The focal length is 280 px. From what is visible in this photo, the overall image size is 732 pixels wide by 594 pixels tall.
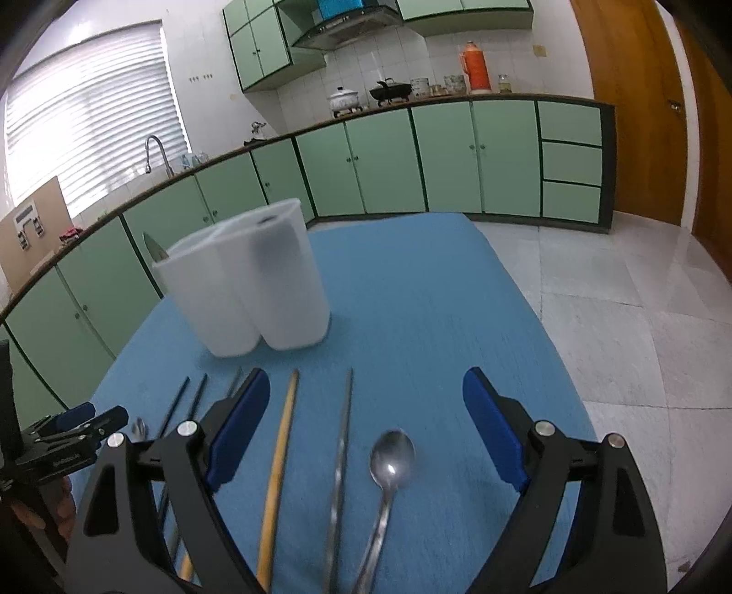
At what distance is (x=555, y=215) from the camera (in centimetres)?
129.8

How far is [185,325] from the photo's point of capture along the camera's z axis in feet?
1.118

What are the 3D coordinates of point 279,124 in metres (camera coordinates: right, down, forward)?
(-0.848, -1.695, 2.221)

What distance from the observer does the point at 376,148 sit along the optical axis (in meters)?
1.591

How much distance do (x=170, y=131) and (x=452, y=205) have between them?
2.068 metres

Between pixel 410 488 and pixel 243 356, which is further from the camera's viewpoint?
pixel 243 356

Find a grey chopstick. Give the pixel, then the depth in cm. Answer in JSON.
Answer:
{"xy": [343, 448], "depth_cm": 16.4}

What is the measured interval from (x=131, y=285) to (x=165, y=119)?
1298 millimetres

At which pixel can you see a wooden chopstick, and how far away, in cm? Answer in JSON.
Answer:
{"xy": [282, 448], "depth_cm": 16.8}

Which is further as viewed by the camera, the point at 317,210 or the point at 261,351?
the point at 317,210

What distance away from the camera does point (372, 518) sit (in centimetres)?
12.3

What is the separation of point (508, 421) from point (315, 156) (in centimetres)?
210.1

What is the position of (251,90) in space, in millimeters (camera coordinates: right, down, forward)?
(-1029, -1856, 1805)

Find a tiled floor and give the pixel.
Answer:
(641,297)

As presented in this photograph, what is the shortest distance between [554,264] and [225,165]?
1.853 m

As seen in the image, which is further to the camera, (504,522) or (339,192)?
(339,192)

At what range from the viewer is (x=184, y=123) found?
56.97 inches

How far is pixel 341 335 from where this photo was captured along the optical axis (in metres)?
0.258

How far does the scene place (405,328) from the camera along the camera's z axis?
24.8 cm

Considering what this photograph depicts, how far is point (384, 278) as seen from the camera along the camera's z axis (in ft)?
1.059
